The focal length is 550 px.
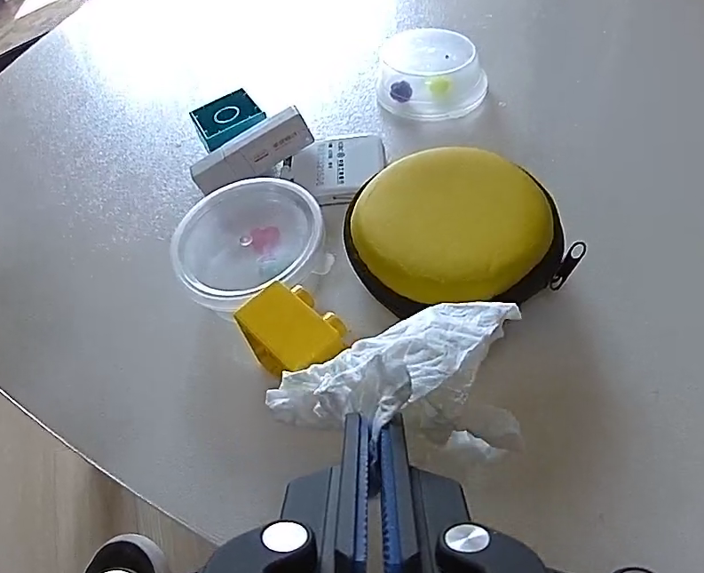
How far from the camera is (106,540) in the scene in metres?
0.599

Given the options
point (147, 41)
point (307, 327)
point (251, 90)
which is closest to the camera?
point (307, 327)

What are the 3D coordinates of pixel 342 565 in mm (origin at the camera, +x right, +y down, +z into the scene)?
(-2, 44, 78)

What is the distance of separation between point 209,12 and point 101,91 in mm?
111

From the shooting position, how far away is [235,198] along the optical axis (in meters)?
0.219

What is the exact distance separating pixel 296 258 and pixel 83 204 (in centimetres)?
14.9

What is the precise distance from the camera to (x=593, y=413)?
0.168 m

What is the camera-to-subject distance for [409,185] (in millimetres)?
200

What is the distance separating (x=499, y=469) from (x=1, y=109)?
0.442 m

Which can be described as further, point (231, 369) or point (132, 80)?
point (132, 80)

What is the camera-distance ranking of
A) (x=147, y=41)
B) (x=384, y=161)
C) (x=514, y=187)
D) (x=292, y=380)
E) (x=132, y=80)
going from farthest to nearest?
1. (x=147, y=41)
2. (x=132, y=80)
3. (x=384, y=161)
4. (x=514, y=187)
5. (x=292, y=380)

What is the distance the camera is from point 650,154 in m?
0.234

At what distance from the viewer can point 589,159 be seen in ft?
0.776

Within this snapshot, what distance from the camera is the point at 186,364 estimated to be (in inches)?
7.95

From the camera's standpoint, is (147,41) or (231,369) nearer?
(231,369)

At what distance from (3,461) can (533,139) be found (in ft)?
2.707

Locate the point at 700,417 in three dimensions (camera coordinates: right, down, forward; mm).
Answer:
(121, 45, 159)

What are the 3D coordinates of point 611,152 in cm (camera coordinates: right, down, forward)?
(12.4, -6.5, 23.7)

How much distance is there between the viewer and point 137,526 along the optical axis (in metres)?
0.607

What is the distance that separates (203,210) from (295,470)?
11.0 cm

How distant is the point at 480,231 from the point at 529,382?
0.178 ft

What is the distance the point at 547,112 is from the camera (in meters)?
0.259
